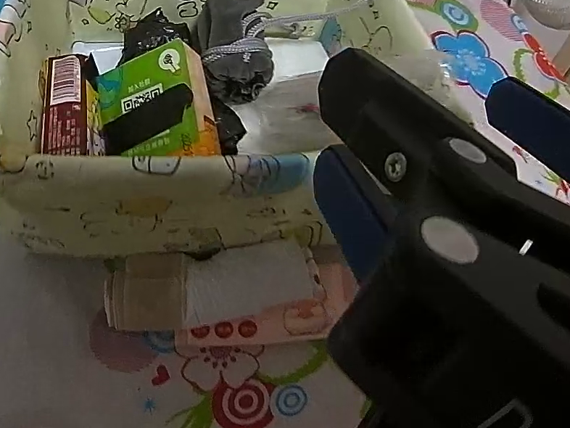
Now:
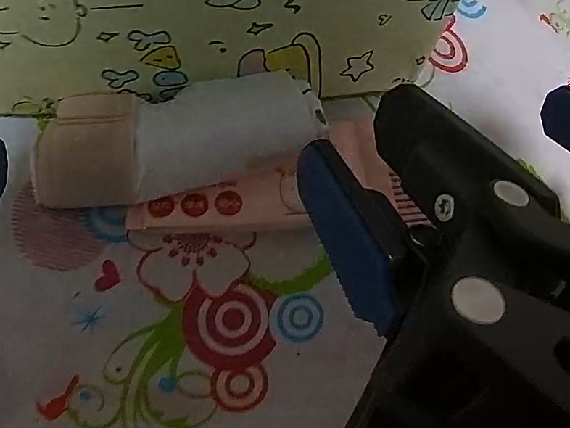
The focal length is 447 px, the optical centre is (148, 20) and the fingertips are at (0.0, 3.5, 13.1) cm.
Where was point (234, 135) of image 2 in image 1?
[256, 291]
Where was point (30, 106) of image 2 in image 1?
[102, 256]
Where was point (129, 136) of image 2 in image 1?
[181, 289]
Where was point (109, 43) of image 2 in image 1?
[173, 233]
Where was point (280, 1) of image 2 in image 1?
[298, 211]
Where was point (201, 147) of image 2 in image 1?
[232, 297]
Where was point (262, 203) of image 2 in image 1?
[271, 328]
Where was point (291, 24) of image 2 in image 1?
[304, 219]
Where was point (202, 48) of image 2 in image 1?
[238, 232]
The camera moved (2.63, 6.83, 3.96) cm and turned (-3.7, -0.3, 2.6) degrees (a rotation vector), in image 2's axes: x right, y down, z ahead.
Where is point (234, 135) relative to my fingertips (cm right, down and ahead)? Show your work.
Match in image 1: (256, 291)
Lens distortion: too large to triangulate
Depth by eye ≈ 13.1 cm
Right of the camera ≈ 2.6 cm
Down from the camera ≈ 3.5 cm
From the fingertips = (right, down, depth) − fingertips = (2.6, 3.5, 13.1) − (0.0, 3.5, 13.1) = (2.6, 0.0, 0.0) cm
Between the fingers? maybe
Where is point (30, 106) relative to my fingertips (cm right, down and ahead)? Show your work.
Match in image 1: (102, 256)
Lens distortion: too large to triangulate
Depth by eye ≈ 15.4 cm
Right of the camera ≈ -4.2 cm
Down from the camera ≈ 3.1 cm
From the fingertips = (right, down, depth) − fingertips = (-4.2, 3.1, 15.4) − (0.0, 3.5, 13.1) = (-4.2, -0.4, 2.3) cm
Between the fingers? no
